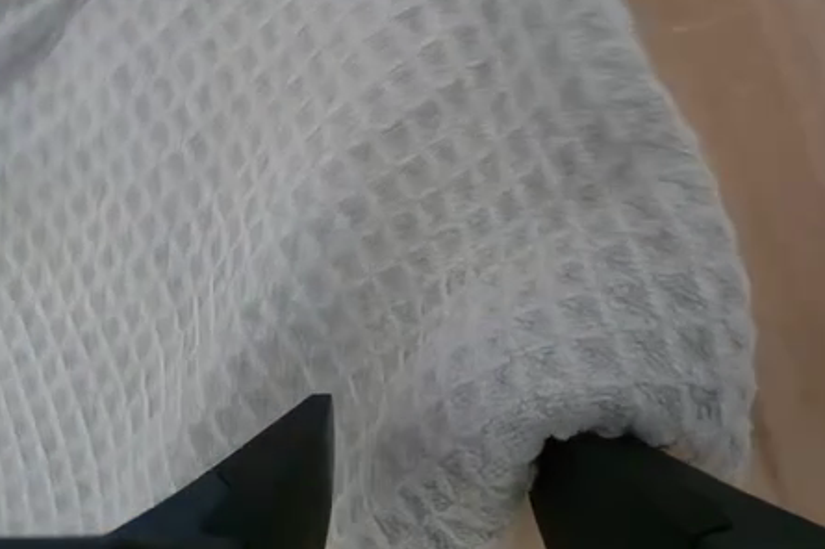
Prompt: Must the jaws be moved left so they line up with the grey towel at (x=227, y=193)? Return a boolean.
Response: True

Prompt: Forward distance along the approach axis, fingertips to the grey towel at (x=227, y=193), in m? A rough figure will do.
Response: 0.04 metres.

